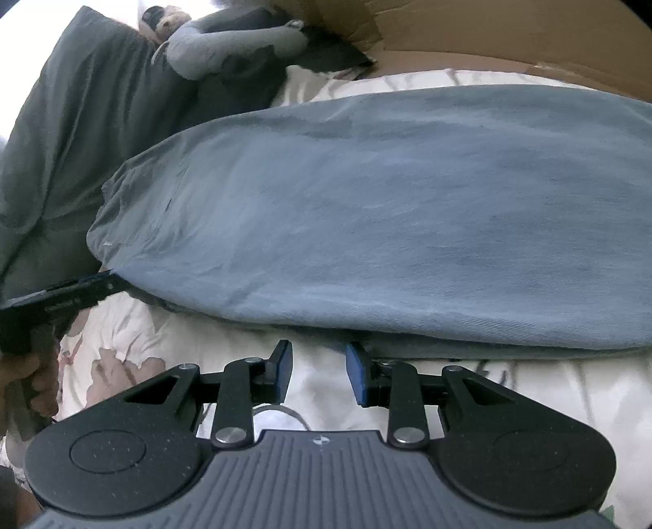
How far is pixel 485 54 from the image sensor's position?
0.321 m

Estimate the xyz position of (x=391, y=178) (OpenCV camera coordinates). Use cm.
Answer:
(4.9, -7.8, 22.9)

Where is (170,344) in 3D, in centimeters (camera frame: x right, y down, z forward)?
(-16.5, 7.1, 27.7)

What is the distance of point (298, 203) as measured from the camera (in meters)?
0.261

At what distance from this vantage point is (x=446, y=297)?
158 millimetres

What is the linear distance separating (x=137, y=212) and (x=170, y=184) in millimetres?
79

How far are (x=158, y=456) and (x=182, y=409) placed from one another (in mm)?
22

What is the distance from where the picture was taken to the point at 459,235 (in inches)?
6.95

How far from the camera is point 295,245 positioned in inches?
9.28

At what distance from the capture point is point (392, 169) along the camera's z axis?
0.766 feet

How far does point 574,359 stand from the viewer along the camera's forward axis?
118 millimetres

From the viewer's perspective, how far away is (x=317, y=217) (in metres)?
0.242

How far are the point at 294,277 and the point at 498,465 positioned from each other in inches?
7.03

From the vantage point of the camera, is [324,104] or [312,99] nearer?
[324,104]

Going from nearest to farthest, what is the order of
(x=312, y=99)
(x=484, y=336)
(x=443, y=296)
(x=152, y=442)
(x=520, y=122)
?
(x=152, y=442)
(x=484, y=336)
(x=443, y=296)
(x=520, y=122)
(x=312, y=99)

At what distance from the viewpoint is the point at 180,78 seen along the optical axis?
0.455m

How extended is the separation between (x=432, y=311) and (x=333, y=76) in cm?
46.8

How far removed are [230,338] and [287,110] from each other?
0.910 feet

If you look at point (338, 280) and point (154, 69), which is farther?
point (154, 69)

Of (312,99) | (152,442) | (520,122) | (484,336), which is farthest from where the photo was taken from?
(312,99)

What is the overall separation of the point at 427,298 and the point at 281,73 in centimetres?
42.7

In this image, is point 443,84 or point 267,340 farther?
point 443,84

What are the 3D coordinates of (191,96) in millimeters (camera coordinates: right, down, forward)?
(-265, -345, 461)
